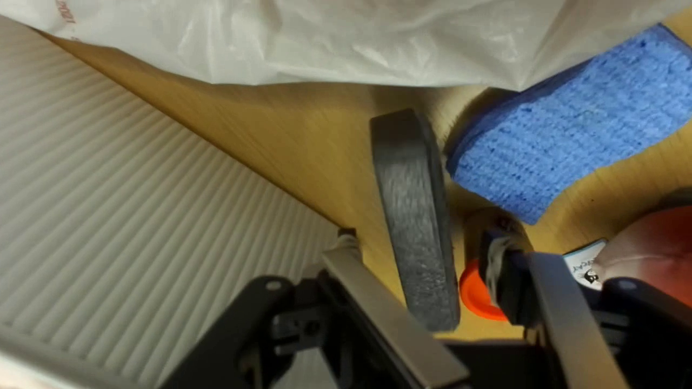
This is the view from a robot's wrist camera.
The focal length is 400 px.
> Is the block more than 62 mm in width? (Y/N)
N
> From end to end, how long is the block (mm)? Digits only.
110
